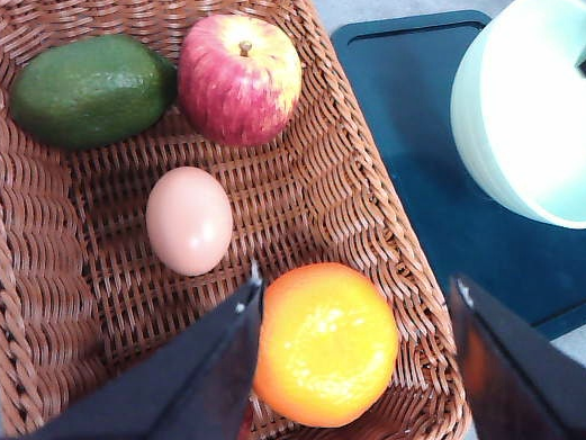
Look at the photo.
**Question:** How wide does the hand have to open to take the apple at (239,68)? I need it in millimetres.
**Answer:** 68 millimetres.

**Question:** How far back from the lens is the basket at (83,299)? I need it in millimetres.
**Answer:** 262 millimetres.

